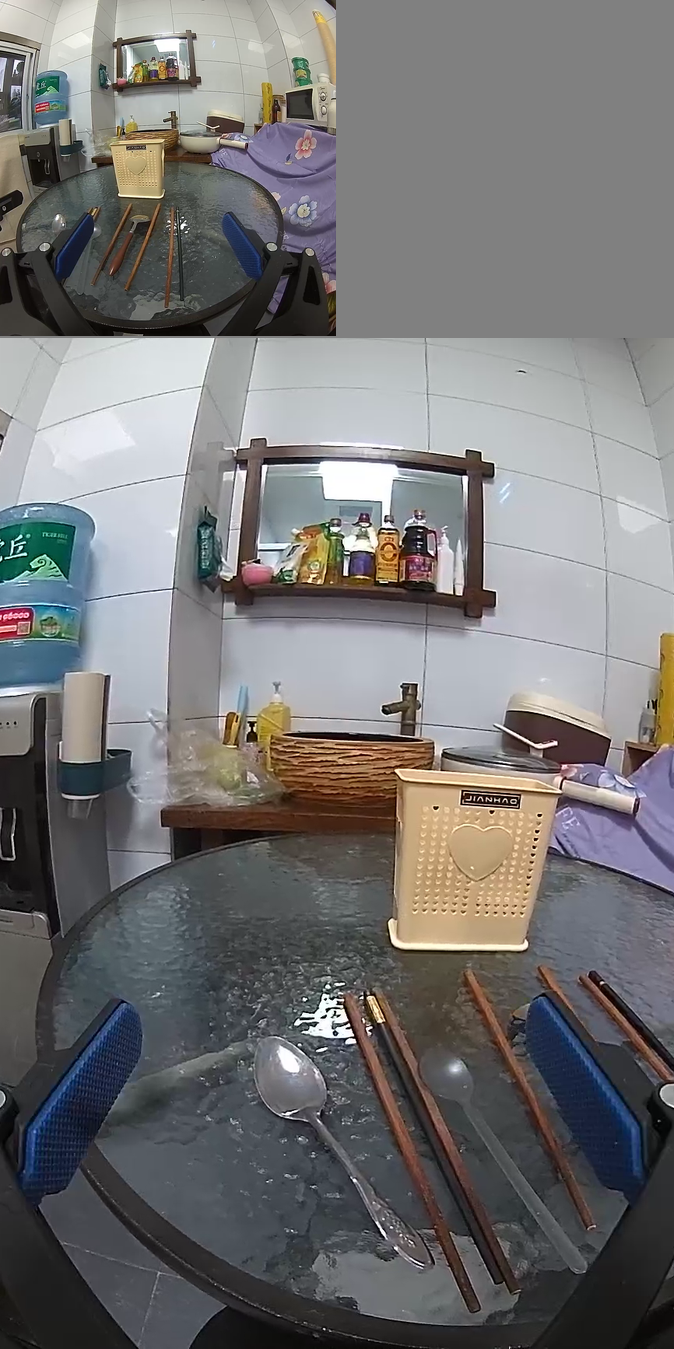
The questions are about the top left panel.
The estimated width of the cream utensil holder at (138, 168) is 13.4 cm.
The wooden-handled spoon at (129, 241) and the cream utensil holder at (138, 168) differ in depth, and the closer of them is the wooden-handled spoon.
